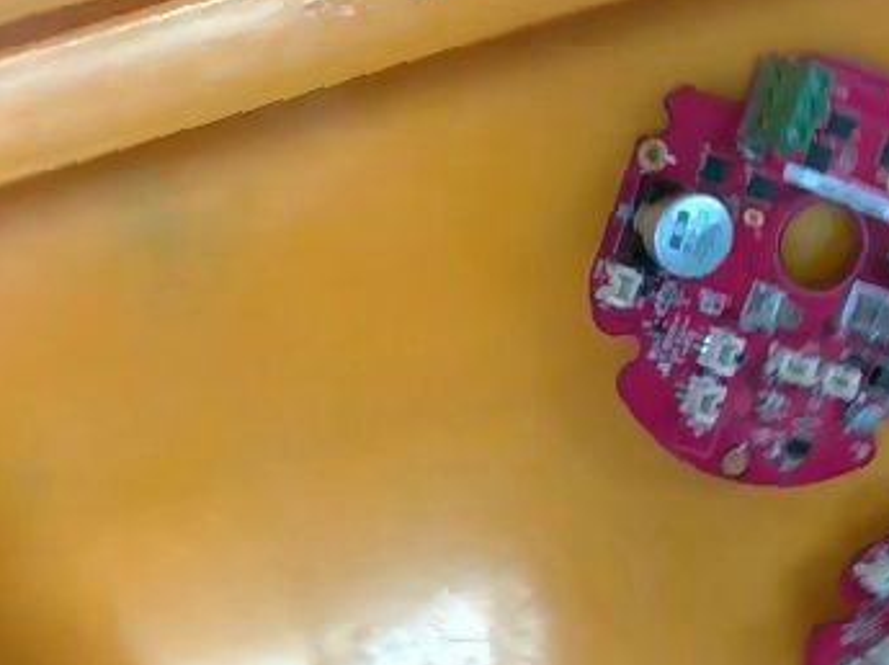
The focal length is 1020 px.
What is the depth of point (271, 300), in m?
0.21
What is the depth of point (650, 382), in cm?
21.6
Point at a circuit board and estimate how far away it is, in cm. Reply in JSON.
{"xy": [740, 369], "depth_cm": 21.8}
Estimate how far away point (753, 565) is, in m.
0.26
